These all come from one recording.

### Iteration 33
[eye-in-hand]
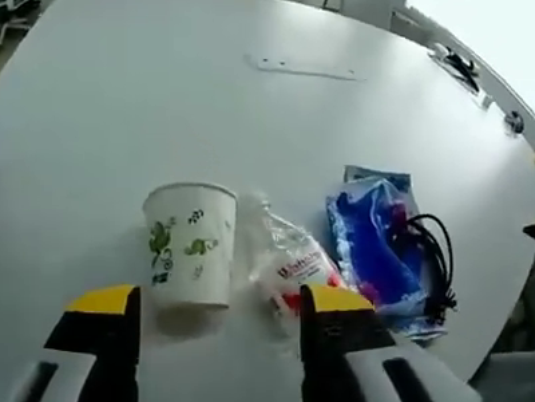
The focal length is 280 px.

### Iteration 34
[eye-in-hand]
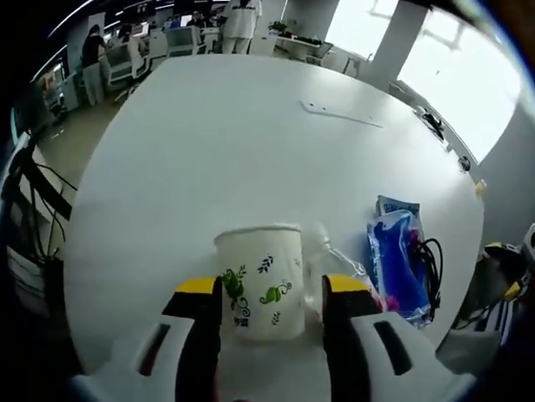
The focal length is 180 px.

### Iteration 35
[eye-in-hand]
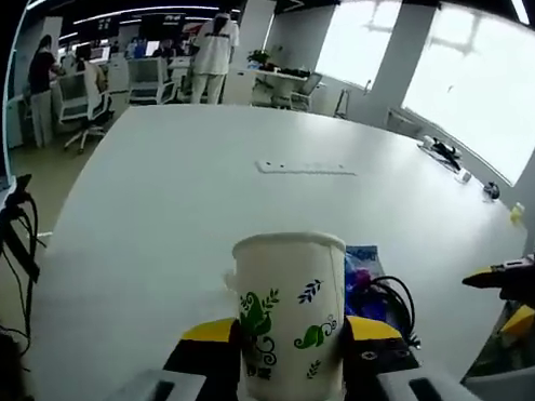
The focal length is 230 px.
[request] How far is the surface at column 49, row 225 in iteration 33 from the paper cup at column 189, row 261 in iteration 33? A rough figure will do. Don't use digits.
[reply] fourteen centimetres
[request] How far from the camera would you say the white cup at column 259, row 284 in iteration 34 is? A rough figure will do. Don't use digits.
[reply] nine centimetres
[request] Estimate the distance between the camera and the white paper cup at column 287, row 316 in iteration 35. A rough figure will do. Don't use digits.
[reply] eight centimetres
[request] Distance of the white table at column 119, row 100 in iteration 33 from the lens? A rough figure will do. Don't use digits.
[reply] thirty centimetres
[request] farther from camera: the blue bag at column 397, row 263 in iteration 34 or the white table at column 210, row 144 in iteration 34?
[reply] the white table
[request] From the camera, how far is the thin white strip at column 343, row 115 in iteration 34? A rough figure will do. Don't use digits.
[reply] forty centimetres
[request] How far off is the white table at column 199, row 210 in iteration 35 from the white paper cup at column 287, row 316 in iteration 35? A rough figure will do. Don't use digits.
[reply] thirty-two centimetres
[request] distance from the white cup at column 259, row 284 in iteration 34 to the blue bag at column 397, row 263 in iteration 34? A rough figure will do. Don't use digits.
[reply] eighteen centimetres
